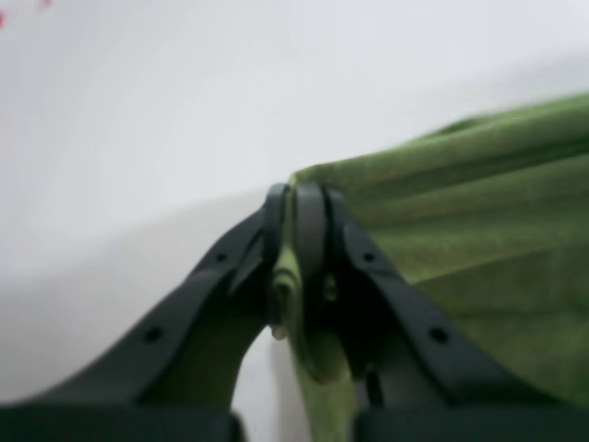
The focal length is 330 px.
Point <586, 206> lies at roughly 5.1in from the camera.
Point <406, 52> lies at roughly 5.8in from the camera.
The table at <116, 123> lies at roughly 7.1in from the camera.
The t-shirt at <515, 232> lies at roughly 5.2in from the camera.
